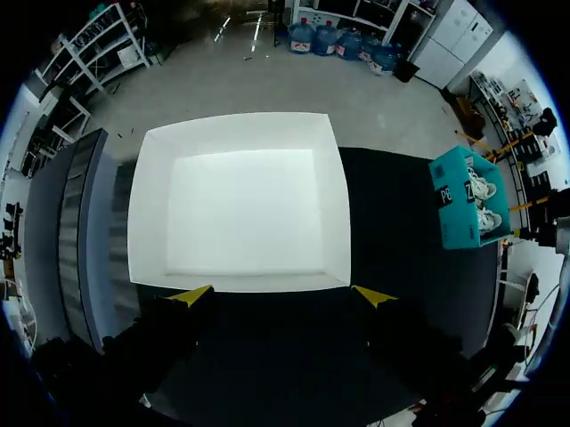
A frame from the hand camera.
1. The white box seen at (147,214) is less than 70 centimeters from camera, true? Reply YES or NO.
YES
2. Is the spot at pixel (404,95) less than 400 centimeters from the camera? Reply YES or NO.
YES
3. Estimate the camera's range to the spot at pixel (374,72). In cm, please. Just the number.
152.5
